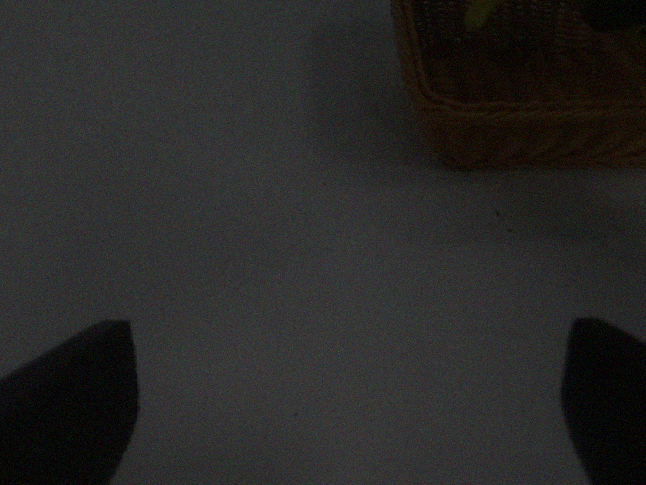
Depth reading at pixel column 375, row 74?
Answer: 55.6 cm
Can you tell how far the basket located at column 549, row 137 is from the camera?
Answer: 42.9 cm
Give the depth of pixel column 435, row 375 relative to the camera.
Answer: 38.2 cm
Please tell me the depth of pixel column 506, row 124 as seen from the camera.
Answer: 40.3 cm
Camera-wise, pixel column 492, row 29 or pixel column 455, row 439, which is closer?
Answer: Pixel column 455, row 439
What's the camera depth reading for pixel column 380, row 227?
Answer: 45.1 cm
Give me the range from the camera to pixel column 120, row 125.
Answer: 52.0 cm
